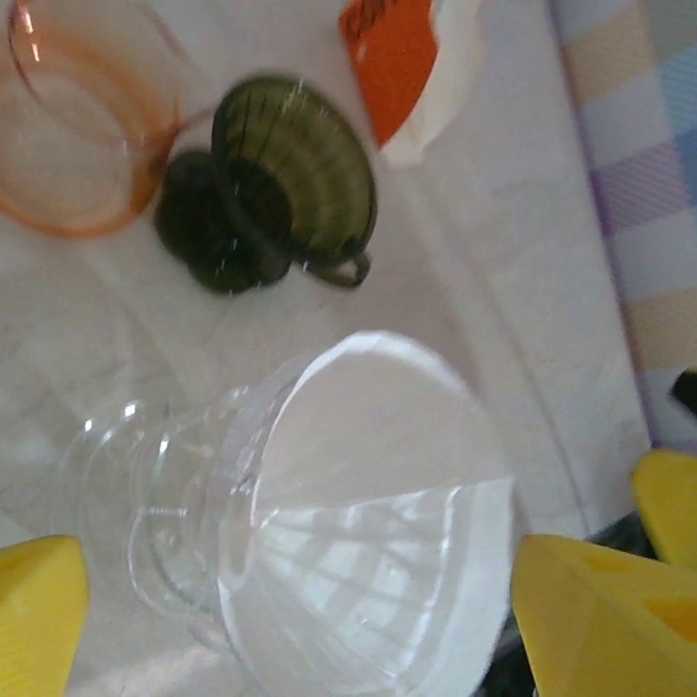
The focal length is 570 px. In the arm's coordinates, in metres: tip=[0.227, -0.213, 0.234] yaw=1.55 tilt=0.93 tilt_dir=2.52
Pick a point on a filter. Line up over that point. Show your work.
Filter: at (389, 478)
Spot straight below the gripper: (12, 529)
Gap right in the picture ≈ 0.087 m
Gap up in the picture ≈ 0.019 m
Picture right, in the arm's axes = (cos(yaw), sin(yaw)) = (cos(1.55), sin(1.55)) = (0.021, 1.000)
Picture up, in the arm's axes = (-sin(yaw), cos(yaw)) = (-1.000, 0.021)
Move = gap right × picture right + gap up × picture up = 0.087 × (0.021, 1.000) + 0.019 × (-1.000, 0.021) = (-0.017, 0.087) m
Goal = tip + move = (0.227, -0.213) + (-0.017, 0.087) = (0.210, -0.126) m
Length of the move = √((-0.017)² + 0.087²) = 0.089 m
Lined up to begin with (within 0.02 m)? 0.089 ≥ 0.02, so no
